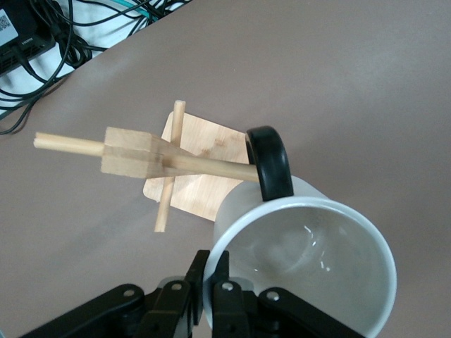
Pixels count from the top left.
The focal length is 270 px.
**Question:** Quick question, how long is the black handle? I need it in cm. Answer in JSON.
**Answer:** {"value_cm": 4.0}

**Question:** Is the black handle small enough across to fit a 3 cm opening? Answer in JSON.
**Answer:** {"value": true}

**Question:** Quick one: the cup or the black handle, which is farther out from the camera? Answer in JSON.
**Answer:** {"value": "cup"}

